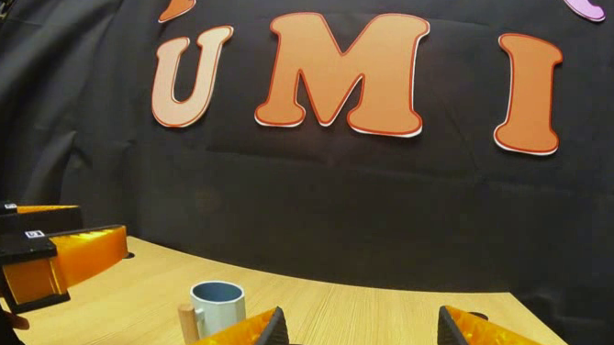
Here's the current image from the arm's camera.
camera-to-black cloth wall located at <412, 214> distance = 0.553 metres
est. distance the cup located at <217, 306> to the black cloth wall located at <412, 214> = 0.411 metres
nearest pick (the surface at <414, 260>, the cup located at <217, 306>) = the cup located at <217, 306>
distance between the surface at <134, 214> and the surface at <155, 224> = 0.107 metres
the surface at <369, 92>–the surface at <275, 238> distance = 0.412 metres
